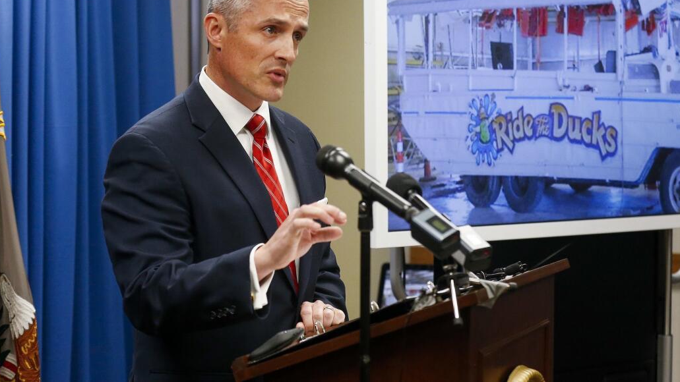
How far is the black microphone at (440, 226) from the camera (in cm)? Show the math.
Opposite edges: (386, 183), (486, 268)
True size across the line of sight ≈ 18.6 cm
Size in the image = √((486 − 386)² + (268 − 183)²) = 131 px
Focal length ≈ 1640 px
Distance from the camera = focal length × true size / size in the image = 1640 × 18.6 / 131 = 232.9 cm
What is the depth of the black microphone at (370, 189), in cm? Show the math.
Opposite edges: (321, 149), (458, 249)
True size across the line of sight ≈ 24.1 cm
Size in the image = √((458 − 321)² + (249 − 149)²) = 170 px
Distance from the camera = focal length × true size / size in the image = 1640 × 24.1 / 170 = 232.5 cm
